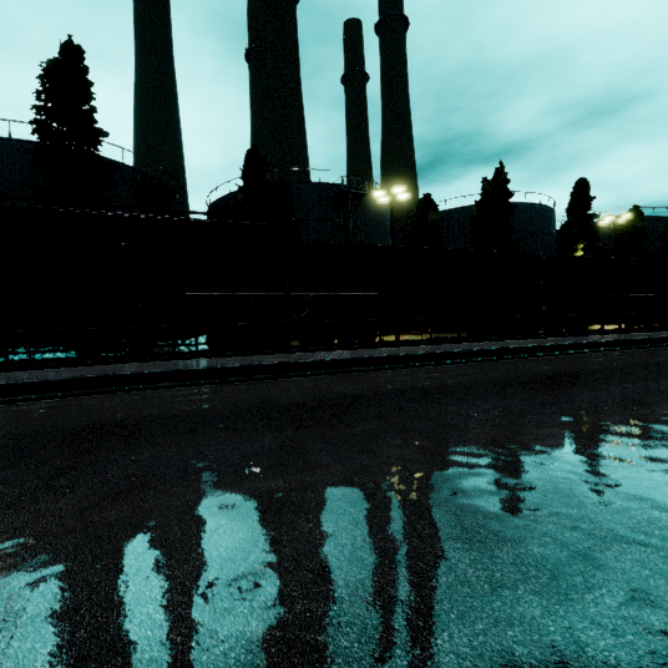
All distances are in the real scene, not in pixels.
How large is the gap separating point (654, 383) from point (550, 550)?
4849 millimetres

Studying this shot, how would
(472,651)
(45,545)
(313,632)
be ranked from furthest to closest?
(45,545) → (313,632) → (472,651)

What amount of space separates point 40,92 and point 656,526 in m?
28.3

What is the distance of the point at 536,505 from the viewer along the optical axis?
166cm

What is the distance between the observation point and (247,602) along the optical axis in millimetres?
1119

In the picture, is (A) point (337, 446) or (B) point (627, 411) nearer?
(A) point (337, 446)

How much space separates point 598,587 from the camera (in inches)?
44.1

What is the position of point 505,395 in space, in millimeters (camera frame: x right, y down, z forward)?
(1930, 712, 4496)

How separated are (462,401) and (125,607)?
366 cm

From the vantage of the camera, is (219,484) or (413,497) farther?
(219,484)

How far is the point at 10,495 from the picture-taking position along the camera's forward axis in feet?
6.75

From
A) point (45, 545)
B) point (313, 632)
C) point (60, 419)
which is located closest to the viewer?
point (313, 632)

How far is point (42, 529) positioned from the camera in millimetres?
1641

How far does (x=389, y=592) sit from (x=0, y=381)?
8.27 m

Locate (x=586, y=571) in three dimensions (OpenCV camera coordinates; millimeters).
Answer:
(763, 723, 1198)

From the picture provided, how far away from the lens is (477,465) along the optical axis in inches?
86.4

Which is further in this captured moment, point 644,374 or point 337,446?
point 644,374

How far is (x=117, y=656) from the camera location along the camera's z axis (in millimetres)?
941

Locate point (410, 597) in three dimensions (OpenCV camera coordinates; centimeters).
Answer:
(22, 75, 111)

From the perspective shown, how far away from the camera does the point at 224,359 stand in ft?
36.7

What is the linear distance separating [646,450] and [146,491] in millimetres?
2800

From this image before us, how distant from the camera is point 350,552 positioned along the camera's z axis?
1.36 metres

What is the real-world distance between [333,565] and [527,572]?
0.60 metres
